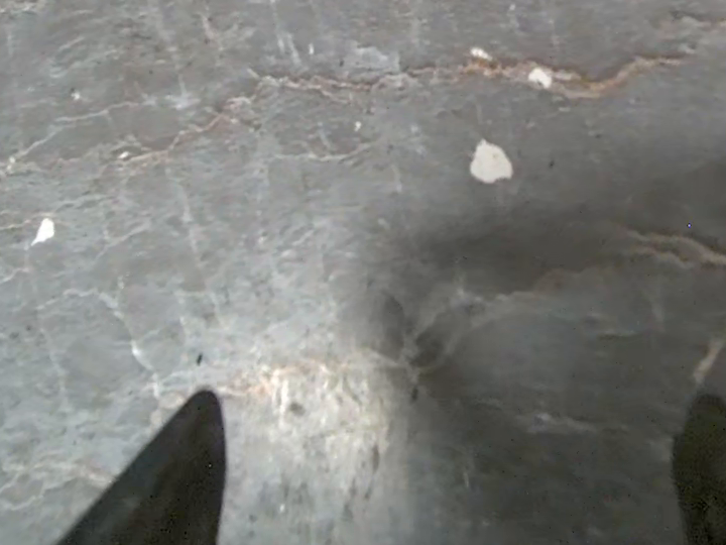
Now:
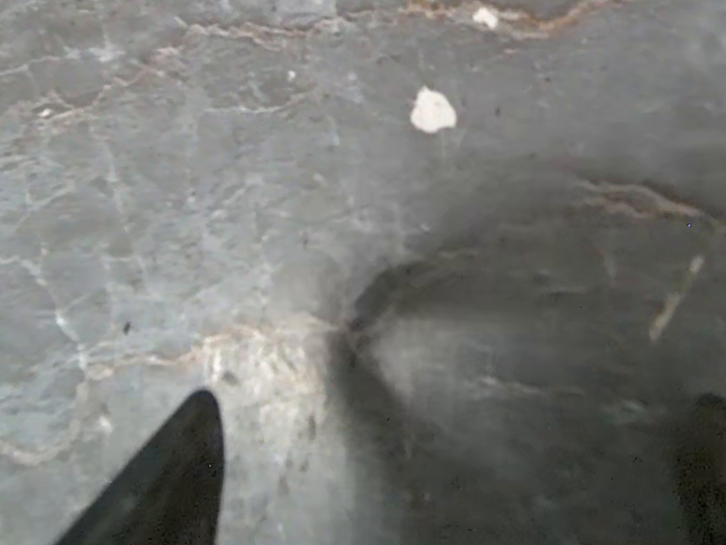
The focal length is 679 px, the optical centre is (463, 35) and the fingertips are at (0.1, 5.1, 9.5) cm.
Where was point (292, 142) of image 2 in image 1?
[358, 188]
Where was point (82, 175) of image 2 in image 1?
[158, 214]
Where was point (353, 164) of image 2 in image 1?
[415, 210]
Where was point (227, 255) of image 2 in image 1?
[295, 293]
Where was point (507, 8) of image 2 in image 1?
[560, 69]
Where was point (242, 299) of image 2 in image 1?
[309, 334]
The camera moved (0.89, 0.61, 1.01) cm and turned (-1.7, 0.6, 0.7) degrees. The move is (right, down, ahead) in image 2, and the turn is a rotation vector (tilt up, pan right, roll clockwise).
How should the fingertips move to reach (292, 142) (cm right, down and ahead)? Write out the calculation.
Match in image 1: (358, 188)
Lens distortion: small
Corrected for the turn = (358, 188) rotated by (1.7, -0.6, -0.7) degrees = (353, 169)
Shift in x = 353 - 292 = 61 px
Pixels from centre = 353 - 463 = -110 px
Depth = (focal length × move right - pixels from centre × move ahead) / shift = (679 × 0.89 - (-110) × 1.01) / 61 = (604.31 - (-111.1)) / 61 = 715.41 / 61 = 11.7 cm
Right of the camera ≈ -2.9 cm
Down from the camera ≈ 1.7 cm
Offset = (right, down, depth) - fingertips = (-2.9, 1.7, 11.7) - (0.1, 5.1, 9.5) = (-3.0, -3.4, 2.2) cm
Is that point where the fingertips would close? no
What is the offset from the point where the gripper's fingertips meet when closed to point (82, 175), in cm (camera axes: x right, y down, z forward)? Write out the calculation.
Match in image 1: (158, 214)
Lens distortion: small
Corrected for the turn = (158, 214) rotated by (1.7, -0.6, -0.7) degrees = (154, 197)
Shift in x = 154 - 82 = 72 px
Pixels from centre = 154 - 463 = -309 px
Depth = (focal length × move right - pixels from centre × move ahead) / shift = (679 × 0.89 - (-309) × 1.01) / 72 = (604.31 - (-312.09)) / 72 = 916.4 / 72 = 12.7 cm
Right of the camera ≈ -7.1 cm
Down from the camera ≈ 2.4 cm
Offset = (right, down, depth) - fingertips = (-7.1, 2.4, 12.7) - (0.1, 5.1, 9.5) = (-7.2, -2.7, 3.2) cm
Is that point where the fingertips would close? no
